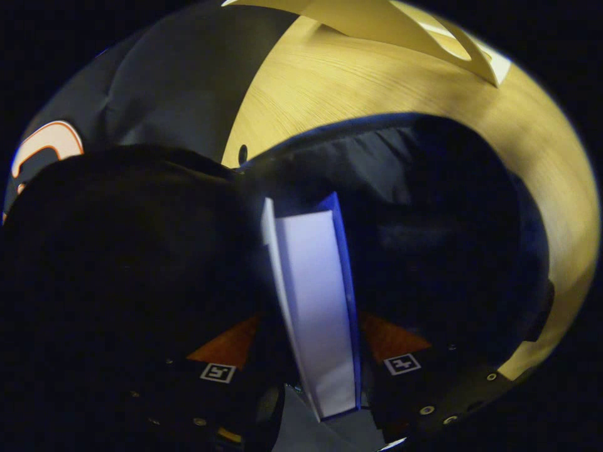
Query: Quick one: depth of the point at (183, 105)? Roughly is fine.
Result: The camera is 30 cm from the point at (183, 105).
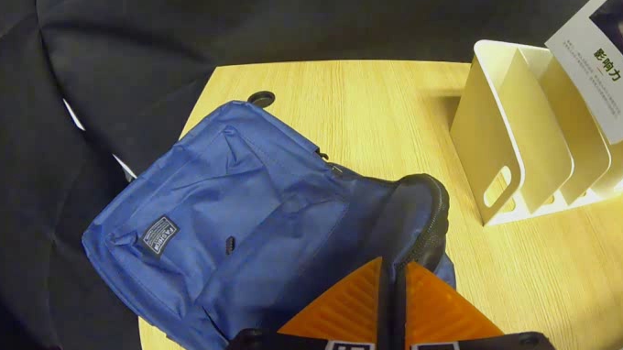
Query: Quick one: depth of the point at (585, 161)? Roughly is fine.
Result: The camera is 29 cm from the point at (585, 161).
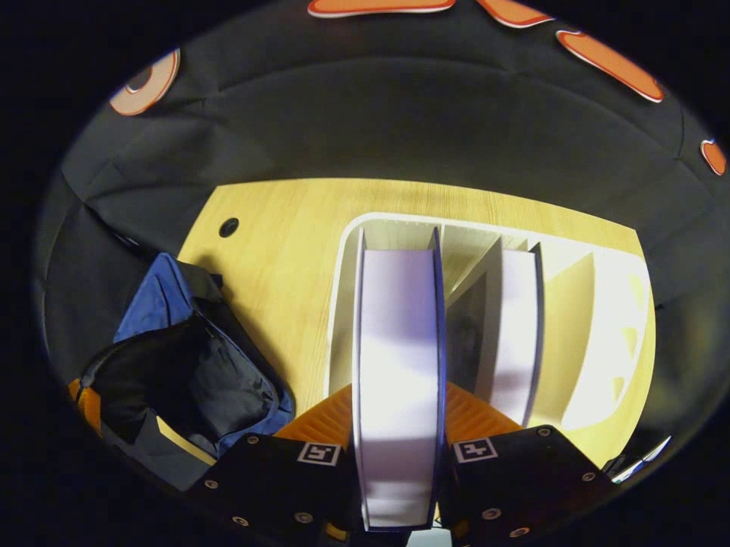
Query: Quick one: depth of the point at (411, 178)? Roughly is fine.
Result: The camera is 43 cm from the point at (411, 178).
